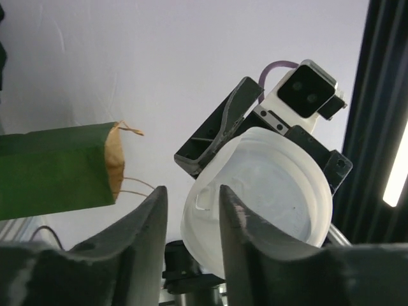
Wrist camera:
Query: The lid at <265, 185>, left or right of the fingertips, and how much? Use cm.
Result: right by 4.6
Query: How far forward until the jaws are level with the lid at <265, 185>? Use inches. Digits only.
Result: 0.5
